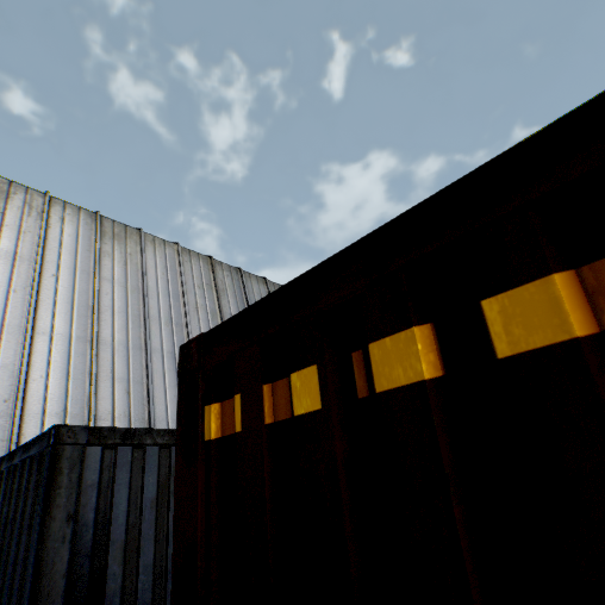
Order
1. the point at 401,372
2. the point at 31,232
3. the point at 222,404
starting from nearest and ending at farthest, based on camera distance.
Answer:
the point at 401,372
the point at 222,404
the point at 31,232

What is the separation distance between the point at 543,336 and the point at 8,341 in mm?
10895

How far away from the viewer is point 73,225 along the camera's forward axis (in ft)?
40.1

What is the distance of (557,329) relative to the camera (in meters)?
0.85

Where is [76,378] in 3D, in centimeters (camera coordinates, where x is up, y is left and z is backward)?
(-189, 557, -939)

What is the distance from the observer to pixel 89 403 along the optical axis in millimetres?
9227

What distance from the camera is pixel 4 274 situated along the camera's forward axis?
9783 millimetres

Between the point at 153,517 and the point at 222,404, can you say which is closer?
the point at 222,404

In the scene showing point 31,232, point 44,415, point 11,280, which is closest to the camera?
point 44,415

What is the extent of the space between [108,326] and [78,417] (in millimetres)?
2851

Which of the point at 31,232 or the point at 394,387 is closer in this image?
the point at 394,387

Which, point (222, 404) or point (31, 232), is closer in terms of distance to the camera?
point (222, 404)

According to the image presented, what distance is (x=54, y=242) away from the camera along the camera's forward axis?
1137 centimetres

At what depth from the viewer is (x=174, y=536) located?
1.68 m

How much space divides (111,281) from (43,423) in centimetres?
487

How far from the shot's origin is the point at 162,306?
12.7 m

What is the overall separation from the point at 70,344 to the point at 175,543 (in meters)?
9.75

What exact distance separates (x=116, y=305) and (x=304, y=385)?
1153cm

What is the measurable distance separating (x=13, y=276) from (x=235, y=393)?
1090cm

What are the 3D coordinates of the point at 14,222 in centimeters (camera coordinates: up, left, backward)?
(218, 795, -1091)

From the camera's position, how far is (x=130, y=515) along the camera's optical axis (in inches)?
148

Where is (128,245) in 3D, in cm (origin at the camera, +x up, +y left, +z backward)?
(188, 594, -1329)

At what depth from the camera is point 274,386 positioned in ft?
5.00
